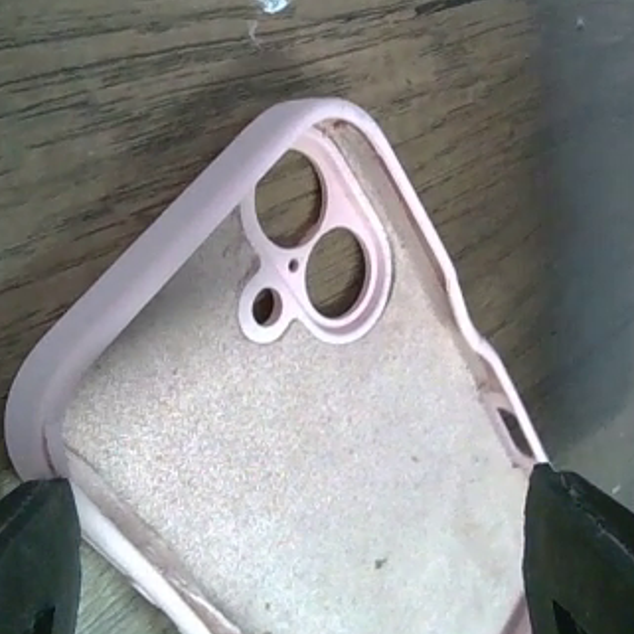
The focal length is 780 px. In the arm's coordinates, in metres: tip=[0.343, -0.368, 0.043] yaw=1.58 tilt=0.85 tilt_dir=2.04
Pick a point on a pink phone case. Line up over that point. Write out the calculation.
Pink phone case: at (303, 480)
Where the gripper would land: (154, 458)
Offset right in the picture ≈ 0.031 m
Offset up in the picture ≈ -0.013 m
Picture right, in the arm's axes = (cos(yaw), sin(yaw)) = (cos(1.58), sin(1.58)) = (-0.009, 1.000)
Picture up, in the arm's axes = (-sin(yaw), cos(yaw)) = (-1.000, -0.009)
Move = offset right × picture right + offset up × picture up = 0.031 × (-0.009, 1.000) + (-0.013) × (-1.000, -0.009) = (0.013, 0.031) m
New position = tip + move = (0.343, -0.368) + (0.013, 0.031) = (0.356, -0.337) m
Length of the move = √(0.013² + 0.031²) = 0.034 m
Lined up before moving (within 0.02 m)? 0.034 ≥ 0.02, so no
